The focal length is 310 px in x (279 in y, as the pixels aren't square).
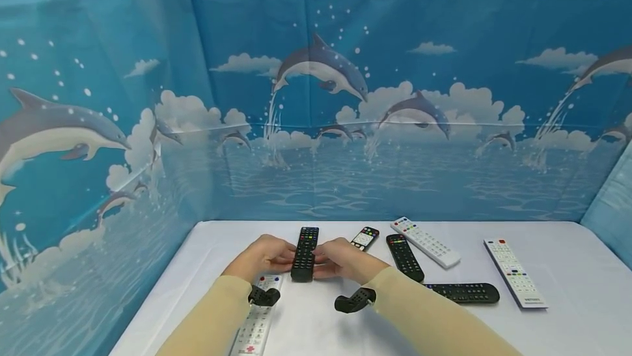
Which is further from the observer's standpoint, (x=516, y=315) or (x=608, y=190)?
(x=608, y=190)

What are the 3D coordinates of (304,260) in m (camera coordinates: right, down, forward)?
(-0.025, 0.200, 0.681)

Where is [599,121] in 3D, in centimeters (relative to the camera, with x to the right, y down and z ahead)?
(57.3, -12.6, 58.6)

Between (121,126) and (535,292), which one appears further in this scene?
(535,292)

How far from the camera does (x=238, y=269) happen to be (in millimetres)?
550

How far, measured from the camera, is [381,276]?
19.01 inches

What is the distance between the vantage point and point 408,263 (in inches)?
25.96

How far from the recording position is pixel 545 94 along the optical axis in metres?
0.575

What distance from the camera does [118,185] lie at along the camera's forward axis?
512mm

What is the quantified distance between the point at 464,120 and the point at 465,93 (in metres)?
0.061

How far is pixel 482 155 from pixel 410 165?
159 millimetres

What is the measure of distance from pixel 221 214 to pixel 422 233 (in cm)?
51.8

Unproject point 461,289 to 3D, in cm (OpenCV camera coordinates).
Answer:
(28.4, 24.2, 59.1)

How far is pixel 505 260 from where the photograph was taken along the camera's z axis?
634mm

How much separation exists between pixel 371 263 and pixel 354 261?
0.115 ft

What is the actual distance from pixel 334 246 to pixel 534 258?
45.9 cm

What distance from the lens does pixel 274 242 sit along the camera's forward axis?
62.3 cm

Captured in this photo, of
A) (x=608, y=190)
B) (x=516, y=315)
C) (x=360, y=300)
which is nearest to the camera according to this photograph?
(x=360, y=300)

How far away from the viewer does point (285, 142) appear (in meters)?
0.696

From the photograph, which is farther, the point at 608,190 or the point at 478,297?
the point at 608,190

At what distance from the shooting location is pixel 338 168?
2.441 feet

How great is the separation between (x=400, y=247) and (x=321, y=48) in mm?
501

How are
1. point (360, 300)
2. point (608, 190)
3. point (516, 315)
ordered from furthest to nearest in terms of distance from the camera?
point (608, 190) → point (516, 315) → point (360, 300)
